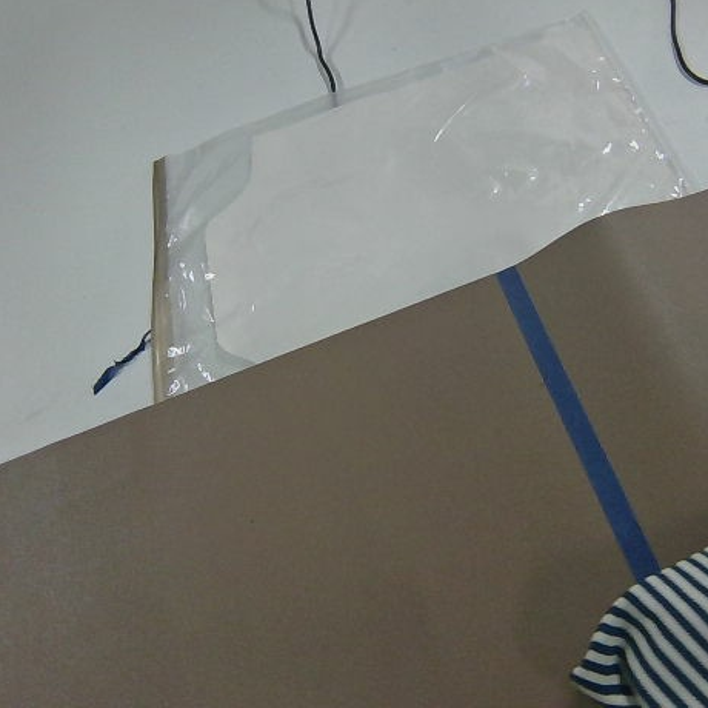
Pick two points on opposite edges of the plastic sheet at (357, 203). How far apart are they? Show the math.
Actual size ≈ 37.7 cm
Edge pixels: (154, 281), (636, 97)
Size in the image = √((636 - 154)² + (281 - 97)²) = 516 px
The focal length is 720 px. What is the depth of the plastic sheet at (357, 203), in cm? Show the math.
Depth = focal length · actual size / size in the image = 720 · 37.7 / 516 = 52.6 cm
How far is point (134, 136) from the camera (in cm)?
61.5
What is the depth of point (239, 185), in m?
0.558
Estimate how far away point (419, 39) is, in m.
0.601
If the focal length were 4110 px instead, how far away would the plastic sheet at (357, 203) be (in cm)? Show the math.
Depth = focal length · actual size / size in the image = 4110 · 37.7 / 516 = 300.3 cm
